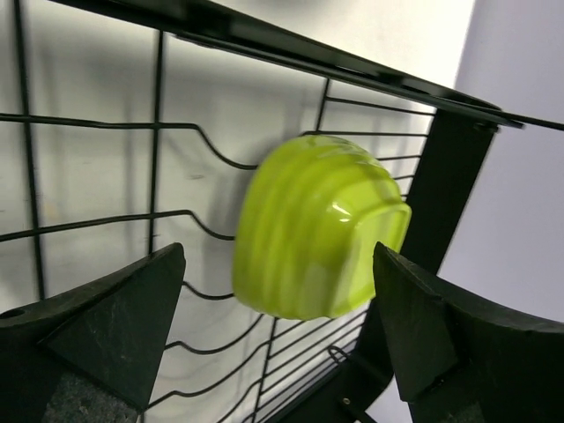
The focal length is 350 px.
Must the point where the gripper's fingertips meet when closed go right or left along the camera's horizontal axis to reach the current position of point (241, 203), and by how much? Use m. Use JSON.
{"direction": "left", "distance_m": 0.022}

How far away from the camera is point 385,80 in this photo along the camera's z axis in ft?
0.477

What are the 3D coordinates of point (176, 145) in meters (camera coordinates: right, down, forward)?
(-0.051, -0.029, 0.156)

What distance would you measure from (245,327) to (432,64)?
26.2 centimetres

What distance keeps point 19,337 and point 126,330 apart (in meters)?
0.040

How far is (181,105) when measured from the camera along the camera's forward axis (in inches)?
5.91

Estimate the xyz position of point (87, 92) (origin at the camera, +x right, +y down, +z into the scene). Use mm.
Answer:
(-72, -42, 122)

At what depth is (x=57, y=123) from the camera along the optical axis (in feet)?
0.391

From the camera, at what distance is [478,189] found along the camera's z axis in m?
0.390

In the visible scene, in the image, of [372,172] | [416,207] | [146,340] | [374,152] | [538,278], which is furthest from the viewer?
[538,278]

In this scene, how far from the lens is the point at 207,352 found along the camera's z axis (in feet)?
0.735

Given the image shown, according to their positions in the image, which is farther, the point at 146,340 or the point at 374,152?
the point at 374,152

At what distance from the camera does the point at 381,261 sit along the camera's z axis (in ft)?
0.442

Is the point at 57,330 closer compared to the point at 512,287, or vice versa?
the point at 57,330

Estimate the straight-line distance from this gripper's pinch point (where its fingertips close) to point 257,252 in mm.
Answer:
17

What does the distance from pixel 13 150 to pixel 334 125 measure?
0.567ft

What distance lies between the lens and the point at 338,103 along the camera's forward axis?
22.5 centimetres

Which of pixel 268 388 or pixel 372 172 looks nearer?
pixel 372 172

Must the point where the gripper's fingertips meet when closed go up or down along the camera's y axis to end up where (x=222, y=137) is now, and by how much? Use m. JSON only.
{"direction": "up", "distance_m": 0.054}

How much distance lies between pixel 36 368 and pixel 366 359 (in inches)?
14.04

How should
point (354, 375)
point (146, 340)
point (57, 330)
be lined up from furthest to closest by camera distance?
1. point (354, 375)
2. point (146, 340)
3. point (57, 330)

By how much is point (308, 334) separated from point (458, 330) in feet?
0.845

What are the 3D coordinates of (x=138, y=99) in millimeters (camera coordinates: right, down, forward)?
(-59, -44, 136)

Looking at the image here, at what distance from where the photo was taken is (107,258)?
0.153 metres

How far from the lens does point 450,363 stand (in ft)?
0.249

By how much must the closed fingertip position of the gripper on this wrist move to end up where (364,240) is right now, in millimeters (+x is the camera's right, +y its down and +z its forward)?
(41, -4, 15)

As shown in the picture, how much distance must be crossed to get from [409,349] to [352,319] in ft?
0.890
